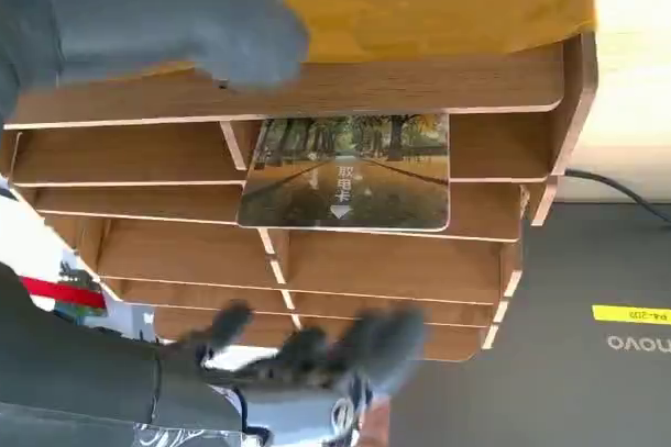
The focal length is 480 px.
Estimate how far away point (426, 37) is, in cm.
13.2
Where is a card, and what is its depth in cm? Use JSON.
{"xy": [349, 171], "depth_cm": 12.7}
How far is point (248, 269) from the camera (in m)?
0.23
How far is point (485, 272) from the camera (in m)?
0.21
